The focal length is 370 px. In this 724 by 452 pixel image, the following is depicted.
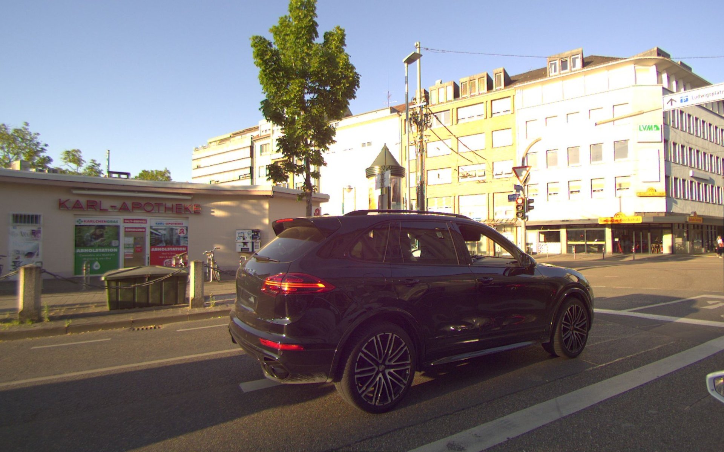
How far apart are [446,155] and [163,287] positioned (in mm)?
37068

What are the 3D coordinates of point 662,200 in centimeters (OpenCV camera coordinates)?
(2600, -234, 3243)

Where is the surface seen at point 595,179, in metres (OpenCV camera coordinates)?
(20.94, -4.31, 33.73)

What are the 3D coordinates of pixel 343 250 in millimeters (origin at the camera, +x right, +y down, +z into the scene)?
(-186, 182, 3229)

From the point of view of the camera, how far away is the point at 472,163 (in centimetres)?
4025

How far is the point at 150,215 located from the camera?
16.7 metres

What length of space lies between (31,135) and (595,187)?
46.1 m

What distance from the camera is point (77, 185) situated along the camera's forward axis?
15251 mm

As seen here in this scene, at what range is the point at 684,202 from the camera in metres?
35.1

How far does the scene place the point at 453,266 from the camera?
3.84m

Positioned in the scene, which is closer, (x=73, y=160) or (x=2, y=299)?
(x=2, y=299)

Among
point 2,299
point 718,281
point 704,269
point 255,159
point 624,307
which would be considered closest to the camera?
point 624,307

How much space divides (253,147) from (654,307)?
2315 inches

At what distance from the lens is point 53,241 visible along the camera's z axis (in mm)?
14767

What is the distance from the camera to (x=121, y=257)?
16094mm

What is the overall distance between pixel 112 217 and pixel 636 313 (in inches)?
727

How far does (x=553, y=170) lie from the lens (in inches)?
1397

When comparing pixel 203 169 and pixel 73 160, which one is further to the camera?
pixel 203 169

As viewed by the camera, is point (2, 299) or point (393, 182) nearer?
point (2, 299)

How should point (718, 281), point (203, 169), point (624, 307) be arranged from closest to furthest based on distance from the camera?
point (624, 307) < point (718, 281) < point (203, 169)

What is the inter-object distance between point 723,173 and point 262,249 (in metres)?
47.0

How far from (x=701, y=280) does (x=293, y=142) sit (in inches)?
537

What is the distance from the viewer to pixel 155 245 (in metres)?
16.8
